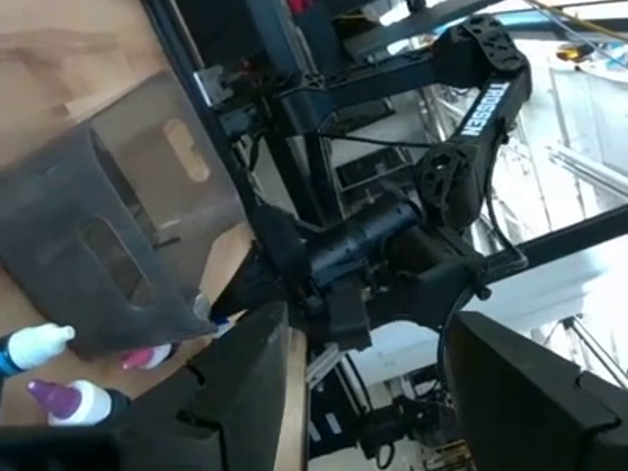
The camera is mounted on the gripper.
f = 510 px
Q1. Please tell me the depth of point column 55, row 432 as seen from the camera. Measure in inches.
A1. 1.4 inches from the camera.

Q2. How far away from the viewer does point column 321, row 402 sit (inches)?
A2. Roughly 28.7 inches.

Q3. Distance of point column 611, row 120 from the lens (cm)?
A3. Roughly 319.8 centimetres.

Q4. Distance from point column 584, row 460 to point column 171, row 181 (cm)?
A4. About 33.7 centimetres.

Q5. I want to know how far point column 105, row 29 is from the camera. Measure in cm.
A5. 44.1 centimetres or so.

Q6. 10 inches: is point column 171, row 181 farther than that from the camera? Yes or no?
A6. Yes.

